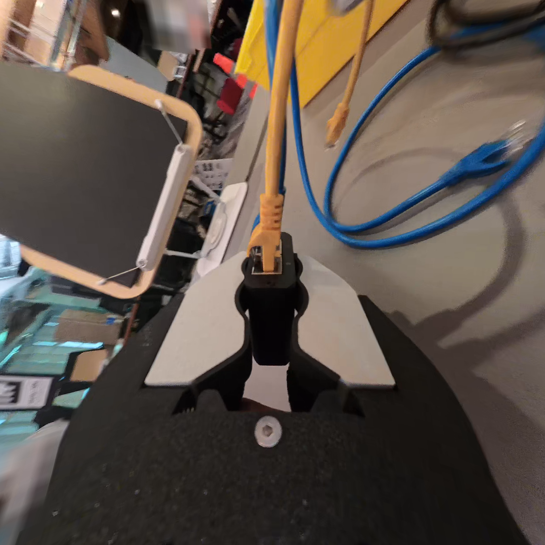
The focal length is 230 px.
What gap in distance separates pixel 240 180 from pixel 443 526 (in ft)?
1.757

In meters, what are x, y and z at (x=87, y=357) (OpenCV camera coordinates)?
(-1.780, 0.821, 2.201)

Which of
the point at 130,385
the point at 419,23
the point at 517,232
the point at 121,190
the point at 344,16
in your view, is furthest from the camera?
the point at 121,190

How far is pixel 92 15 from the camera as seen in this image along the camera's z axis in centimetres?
490.5

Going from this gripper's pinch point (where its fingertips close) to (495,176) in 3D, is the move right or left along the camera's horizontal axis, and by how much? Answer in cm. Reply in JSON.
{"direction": "right", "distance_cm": 12.5}

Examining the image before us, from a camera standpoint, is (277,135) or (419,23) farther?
(419,23)

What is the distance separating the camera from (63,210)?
1.240 feet

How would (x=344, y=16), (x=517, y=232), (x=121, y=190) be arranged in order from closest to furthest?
(x=517, y=232), (x=344, y=16), (x=121, y=190)

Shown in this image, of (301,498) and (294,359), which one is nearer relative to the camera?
(301,498)

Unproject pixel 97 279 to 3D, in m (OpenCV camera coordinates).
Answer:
(-0.292, 0.012, 0.381)

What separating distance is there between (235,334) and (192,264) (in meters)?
1.896

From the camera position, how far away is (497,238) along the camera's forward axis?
4.68 inches

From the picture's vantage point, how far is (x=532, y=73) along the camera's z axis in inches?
4.94

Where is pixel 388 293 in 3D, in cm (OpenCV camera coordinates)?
(8.0, 1.5, 15.9)

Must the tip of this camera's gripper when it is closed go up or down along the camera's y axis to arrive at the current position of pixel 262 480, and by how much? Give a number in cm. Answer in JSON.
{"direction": "down", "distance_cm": 4.8}

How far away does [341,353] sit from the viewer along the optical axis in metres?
0.070

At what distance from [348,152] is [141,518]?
27.3 cm

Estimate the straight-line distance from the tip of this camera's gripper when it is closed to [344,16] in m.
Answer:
0.281

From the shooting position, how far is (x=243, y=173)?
0.494m

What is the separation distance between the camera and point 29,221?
0.385 meters

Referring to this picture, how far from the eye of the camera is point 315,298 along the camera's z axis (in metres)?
0.092

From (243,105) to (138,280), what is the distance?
4029 millimetres

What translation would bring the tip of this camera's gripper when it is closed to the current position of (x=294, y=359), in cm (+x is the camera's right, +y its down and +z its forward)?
(0.8, 3.8, -7.0)

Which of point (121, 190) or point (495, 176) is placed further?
point (121, 190)

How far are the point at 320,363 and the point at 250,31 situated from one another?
44.2cm

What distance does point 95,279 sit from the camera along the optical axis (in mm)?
380

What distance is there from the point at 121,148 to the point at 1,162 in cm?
22.9
